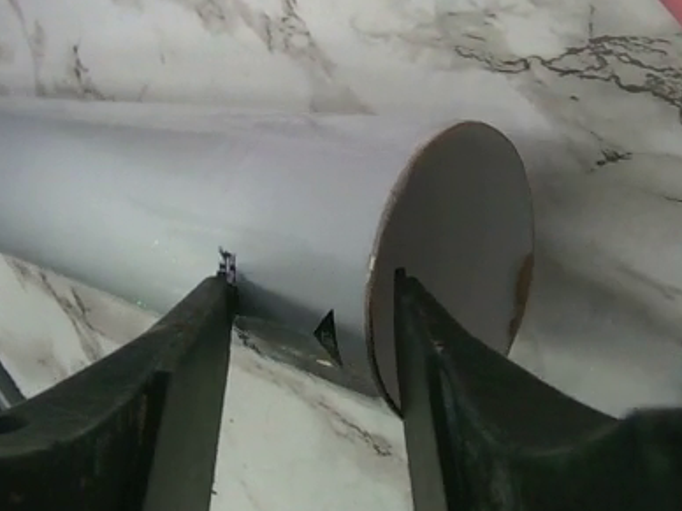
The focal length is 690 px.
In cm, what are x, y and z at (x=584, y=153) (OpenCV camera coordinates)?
(5.6, -2.4, 15.8)

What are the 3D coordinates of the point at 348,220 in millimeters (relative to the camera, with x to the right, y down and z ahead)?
(1, -7, 127)

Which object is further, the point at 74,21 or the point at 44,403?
the point at 74,21

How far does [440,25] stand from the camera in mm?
175

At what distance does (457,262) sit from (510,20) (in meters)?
0.06

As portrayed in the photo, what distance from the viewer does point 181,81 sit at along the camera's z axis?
0.25m

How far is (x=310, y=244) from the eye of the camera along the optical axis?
0.13 meters

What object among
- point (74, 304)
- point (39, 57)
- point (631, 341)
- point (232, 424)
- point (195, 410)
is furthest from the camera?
point (74, 304)

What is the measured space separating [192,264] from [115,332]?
189mm

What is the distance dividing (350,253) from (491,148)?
0.134 feet

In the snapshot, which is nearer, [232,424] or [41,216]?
[41,216]

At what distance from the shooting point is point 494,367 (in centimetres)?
9.4

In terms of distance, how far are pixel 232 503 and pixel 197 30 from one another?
18.5cm

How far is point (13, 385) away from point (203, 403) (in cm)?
36.8

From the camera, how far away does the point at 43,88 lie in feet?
1.07

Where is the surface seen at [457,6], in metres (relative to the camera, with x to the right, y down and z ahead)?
(0.030, -0.063, 0.171)

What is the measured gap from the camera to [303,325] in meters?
0.14

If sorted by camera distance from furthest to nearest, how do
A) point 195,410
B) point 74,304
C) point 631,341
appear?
point 74,304 → point 631,341 → point 195,410

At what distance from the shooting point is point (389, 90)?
191 mm

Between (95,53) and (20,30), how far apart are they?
7.2cm

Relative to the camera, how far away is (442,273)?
140 mm

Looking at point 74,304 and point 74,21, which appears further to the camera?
point 74,304

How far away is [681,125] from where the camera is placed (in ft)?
0.47
